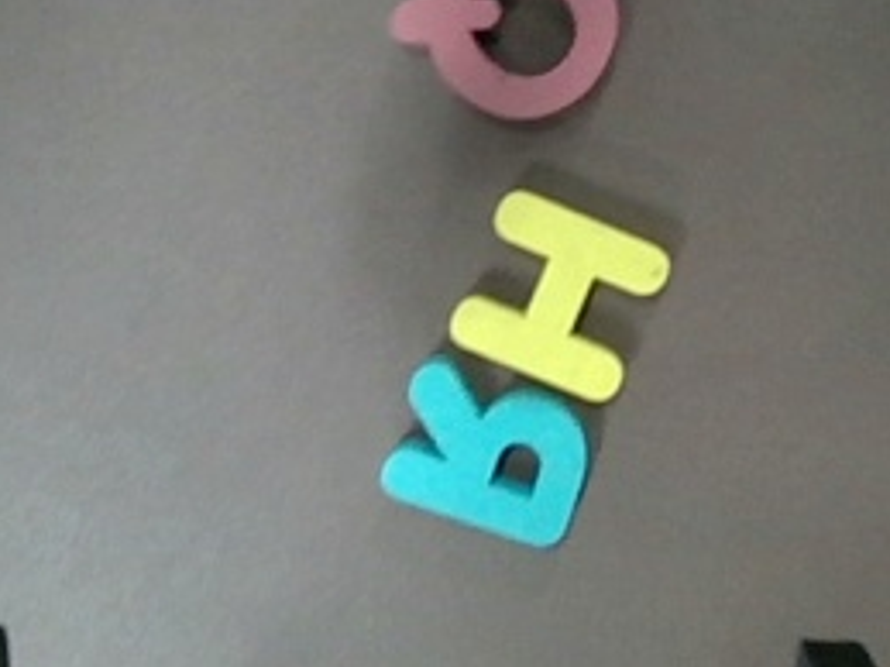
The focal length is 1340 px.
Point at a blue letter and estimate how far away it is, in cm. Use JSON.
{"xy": [451, 479], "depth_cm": 23.6}
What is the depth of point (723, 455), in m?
0.240
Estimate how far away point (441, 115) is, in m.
0.238
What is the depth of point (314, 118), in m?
0.239
